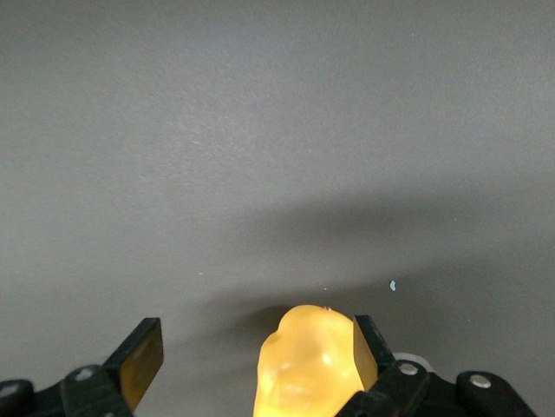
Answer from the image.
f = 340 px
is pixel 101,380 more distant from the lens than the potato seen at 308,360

no

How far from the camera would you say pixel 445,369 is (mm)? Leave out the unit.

227

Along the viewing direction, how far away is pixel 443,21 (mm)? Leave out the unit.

203

